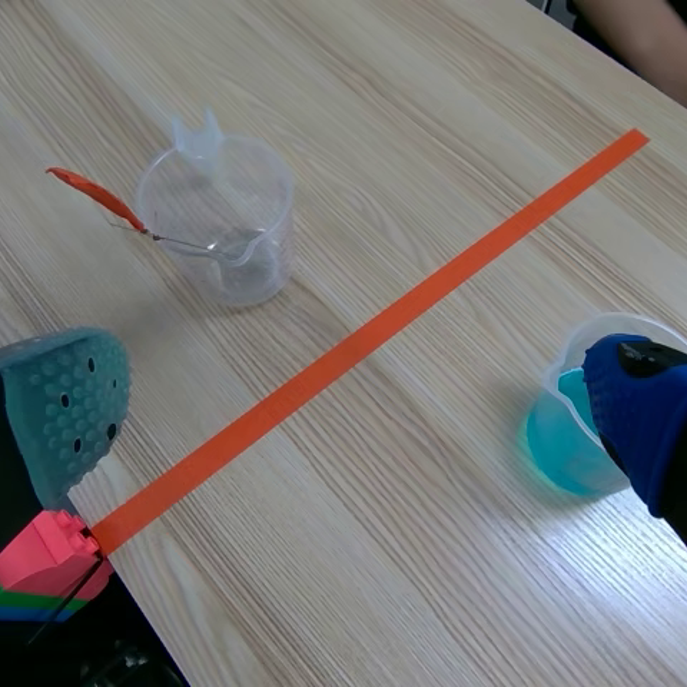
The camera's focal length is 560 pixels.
To carry the blue liquid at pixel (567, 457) over to the strip, should the arm head toward the left side of the frame?
yes
Suppose a calibration error shifted a marker from the strip to the blue liquid. In which direction is the shift, left or right?
right
If the cup were pushed directly toward the centre of the photo, which way would it move in the image, left or right?
right
